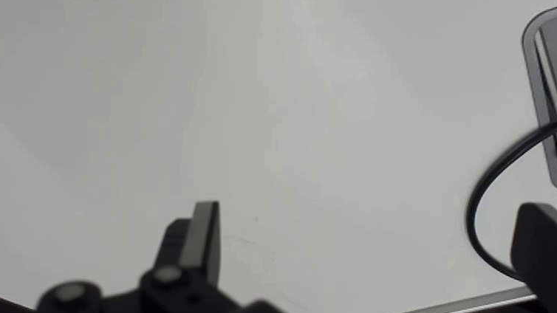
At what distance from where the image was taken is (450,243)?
484mm

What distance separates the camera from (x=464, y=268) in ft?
1.64

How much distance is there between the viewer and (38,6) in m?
0.38

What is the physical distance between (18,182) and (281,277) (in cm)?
25.3

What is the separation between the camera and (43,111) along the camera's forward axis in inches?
16.69

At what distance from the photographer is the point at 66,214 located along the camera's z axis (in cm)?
48.5

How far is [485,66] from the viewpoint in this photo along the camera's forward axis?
38.4 cm

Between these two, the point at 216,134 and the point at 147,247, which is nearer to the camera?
the point at 216,134

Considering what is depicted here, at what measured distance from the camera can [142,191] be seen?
46.6 centimetres

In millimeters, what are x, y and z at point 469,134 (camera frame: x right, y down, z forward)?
(145, -17, 417)

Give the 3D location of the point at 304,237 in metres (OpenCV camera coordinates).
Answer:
(0.023, 0.073, 0.487)

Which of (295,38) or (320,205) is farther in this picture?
(320,205)

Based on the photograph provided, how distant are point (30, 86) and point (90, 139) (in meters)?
0.06

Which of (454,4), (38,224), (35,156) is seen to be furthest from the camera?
(38,224)

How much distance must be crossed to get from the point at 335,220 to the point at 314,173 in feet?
0.18

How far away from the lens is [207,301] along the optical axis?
107mm

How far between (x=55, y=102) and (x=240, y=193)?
0.16 m

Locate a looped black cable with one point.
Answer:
(482,187)
